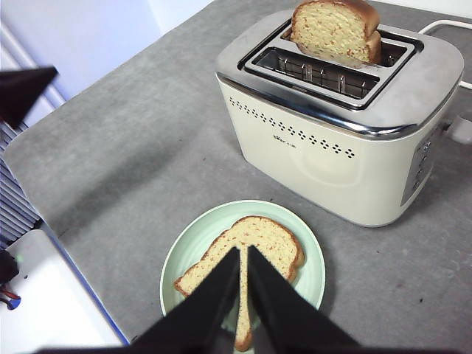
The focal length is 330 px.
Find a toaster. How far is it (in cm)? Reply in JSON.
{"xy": [344, 132], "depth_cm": 30.1}
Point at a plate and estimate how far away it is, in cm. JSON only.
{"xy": [195, 239], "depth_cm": 45.5}
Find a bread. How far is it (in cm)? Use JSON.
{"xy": [335, 29], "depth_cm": 36.1}
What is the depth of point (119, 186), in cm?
56.5
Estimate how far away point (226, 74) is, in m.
0.38
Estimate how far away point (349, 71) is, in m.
0.34
